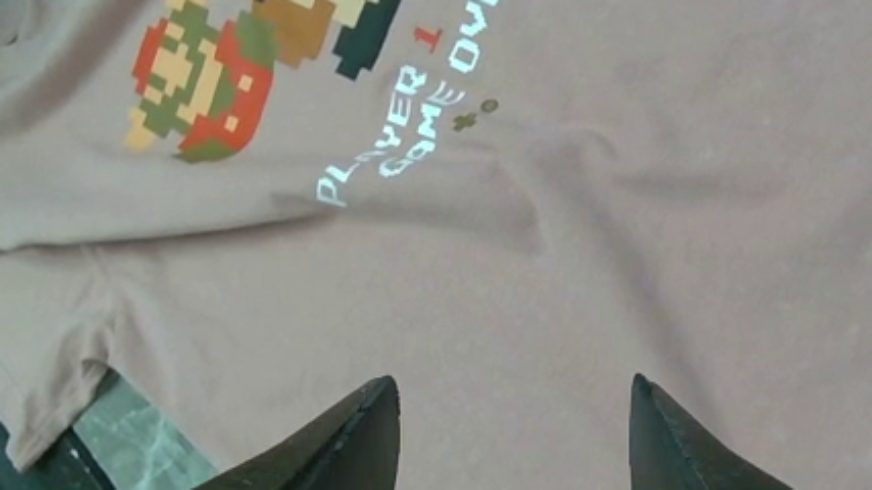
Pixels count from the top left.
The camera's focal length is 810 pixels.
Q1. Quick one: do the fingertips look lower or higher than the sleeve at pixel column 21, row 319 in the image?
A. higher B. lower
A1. B

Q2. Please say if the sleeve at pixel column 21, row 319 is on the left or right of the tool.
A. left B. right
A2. A

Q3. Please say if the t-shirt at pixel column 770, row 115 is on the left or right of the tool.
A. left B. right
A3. B

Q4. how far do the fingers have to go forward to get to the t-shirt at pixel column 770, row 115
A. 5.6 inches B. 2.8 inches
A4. A

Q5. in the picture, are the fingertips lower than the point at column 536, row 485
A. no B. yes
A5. A

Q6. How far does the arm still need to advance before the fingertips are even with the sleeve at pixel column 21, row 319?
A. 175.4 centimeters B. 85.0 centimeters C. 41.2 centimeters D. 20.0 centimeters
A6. D

